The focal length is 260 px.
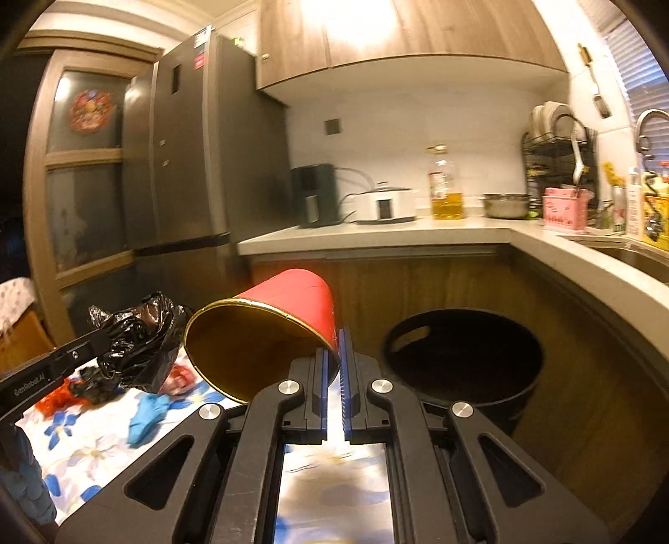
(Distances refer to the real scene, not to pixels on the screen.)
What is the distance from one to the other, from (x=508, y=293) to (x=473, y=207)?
620 mm

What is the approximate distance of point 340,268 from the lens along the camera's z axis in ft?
2.938

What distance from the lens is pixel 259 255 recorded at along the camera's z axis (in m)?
0.981

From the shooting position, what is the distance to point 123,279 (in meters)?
1.084

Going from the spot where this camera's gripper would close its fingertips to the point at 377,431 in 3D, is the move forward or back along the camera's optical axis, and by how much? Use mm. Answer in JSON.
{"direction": "back", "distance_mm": 66}

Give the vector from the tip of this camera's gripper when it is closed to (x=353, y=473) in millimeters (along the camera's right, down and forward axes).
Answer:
(20, 174, 83)

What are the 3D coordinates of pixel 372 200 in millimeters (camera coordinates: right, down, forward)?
(161, -300, 1027)

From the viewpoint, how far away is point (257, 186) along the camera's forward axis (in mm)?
1097

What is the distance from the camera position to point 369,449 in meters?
0.249

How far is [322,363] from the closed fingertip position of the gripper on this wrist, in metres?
0.035

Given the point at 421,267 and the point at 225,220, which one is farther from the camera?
the point at 225,220

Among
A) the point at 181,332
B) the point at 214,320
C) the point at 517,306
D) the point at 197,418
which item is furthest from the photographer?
the point at 517,306

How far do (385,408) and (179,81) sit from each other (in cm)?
126.0

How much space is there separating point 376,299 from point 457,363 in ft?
1.648

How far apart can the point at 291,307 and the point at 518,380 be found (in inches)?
14.14

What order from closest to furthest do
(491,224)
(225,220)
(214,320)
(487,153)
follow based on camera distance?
(214,320) → (491,224) → (225,220) → (487,153)

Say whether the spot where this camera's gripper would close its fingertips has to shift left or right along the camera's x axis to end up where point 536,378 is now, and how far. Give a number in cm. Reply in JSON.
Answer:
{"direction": "right", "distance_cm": 21.9}

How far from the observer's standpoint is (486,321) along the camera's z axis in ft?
1.174

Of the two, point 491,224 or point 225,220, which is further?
point 225,220

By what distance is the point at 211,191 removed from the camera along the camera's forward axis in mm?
826

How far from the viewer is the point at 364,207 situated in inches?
41.81

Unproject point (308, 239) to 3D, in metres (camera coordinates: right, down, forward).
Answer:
(-0.086, -0.120, 0.891)

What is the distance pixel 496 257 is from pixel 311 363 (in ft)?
2.736

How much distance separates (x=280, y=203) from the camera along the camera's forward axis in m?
1.297

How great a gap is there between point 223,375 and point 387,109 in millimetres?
1449

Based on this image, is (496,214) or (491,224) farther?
(496,214)

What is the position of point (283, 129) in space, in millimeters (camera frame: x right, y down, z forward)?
(-285, -824, 1294)
